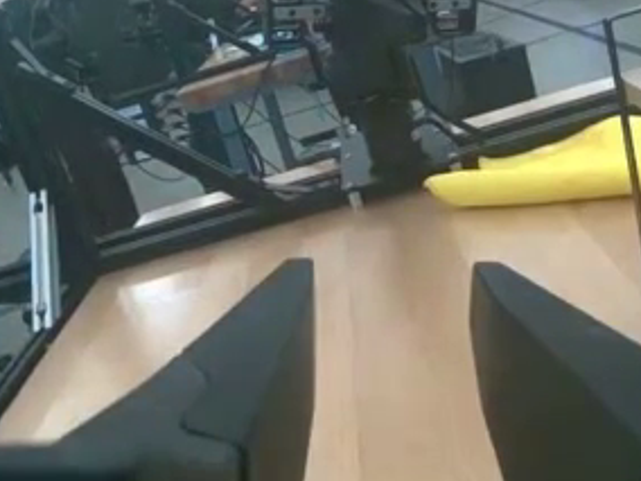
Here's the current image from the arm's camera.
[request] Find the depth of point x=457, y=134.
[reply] approximately 78 centimetres
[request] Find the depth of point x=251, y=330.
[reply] approximately 8 centimetres
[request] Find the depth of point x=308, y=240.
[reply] approximately 70 centimetres
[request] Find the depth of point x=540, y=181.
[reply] approximately 61 centimetres
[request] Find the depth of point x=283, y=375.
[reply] approximately 8 centimetres
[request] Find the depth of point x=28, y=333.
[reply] approximately 71 centimetres
